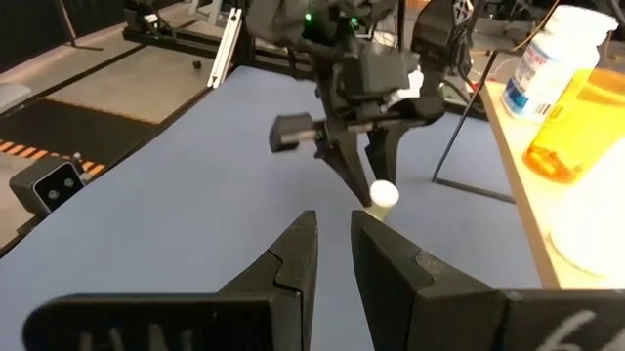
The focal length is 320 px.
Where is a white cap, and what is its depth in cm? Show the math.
Location: (383, 190)
Edge pixels: (384, 180), (384, 207)
Size in the image = 207 - 180 = 27 px
Real size: about 2.6 cm
Distance = focal length * real size / size in the image = 320 * 2.6 / 27 = 30.8 cm
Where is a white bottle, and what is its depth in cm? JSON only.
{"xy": [561, 52], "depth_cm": 23.5}
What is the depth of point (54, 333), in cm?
3.5
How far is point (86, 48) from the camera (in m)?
2.588
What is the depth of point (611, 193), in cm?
20.7
